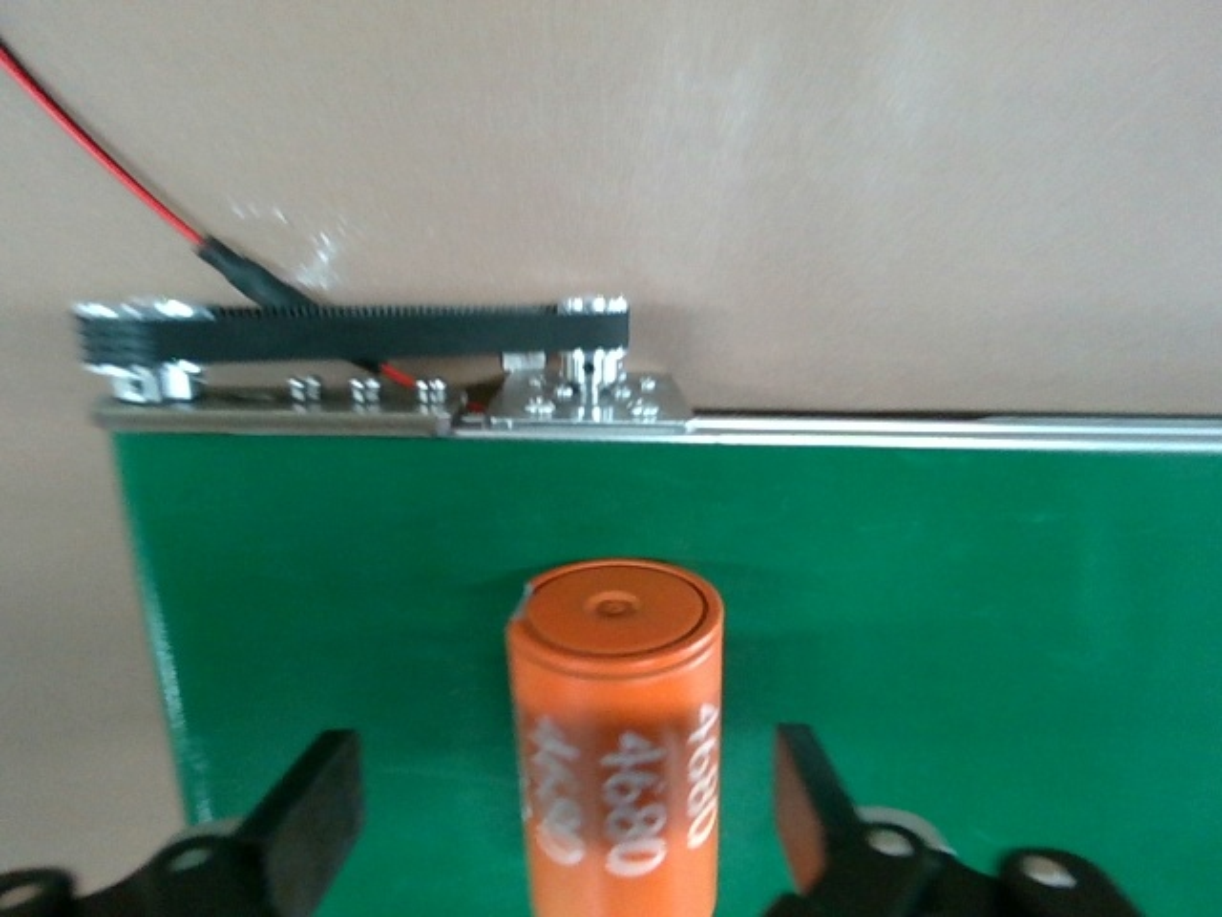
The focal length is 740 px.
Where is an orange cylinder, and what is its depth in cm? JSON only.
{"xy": [613, 639], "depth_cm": 14.4}
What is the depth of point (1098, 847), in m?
0.21
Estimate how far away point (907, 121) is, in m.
0.21
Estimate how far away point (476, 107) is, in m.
0.20
